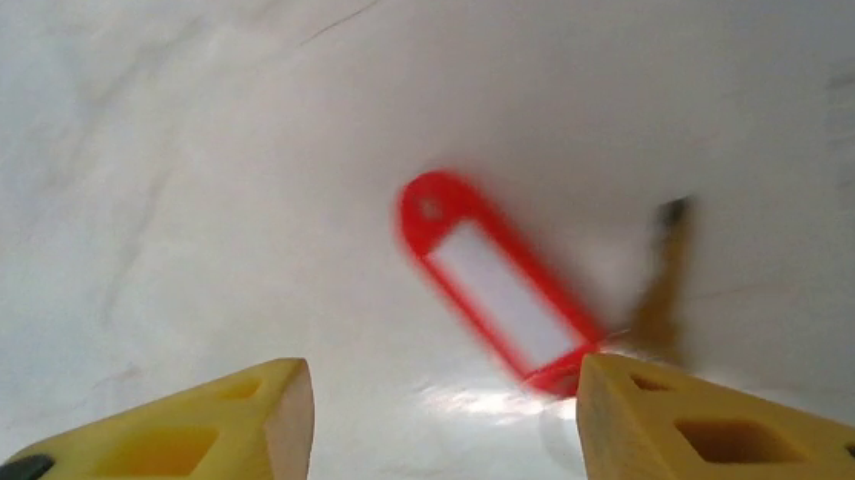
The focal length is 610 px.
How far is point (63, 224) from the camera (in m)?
0.18
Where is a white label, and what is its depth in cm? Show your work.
Position in the image: (513, 307)
Opposite edges: (450, 235), (559, 358)
Size in pixels = sqrt((559 - 450)^2 + (358 - 235)^2) = 164 px
Real size: about 3.0 cm
Depth = focal length * real size / size in pixels = 610 * 3.0 / 164 = 11.2 cm
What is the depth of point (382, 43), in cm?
11.5
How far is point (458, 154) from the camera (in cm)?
11.2
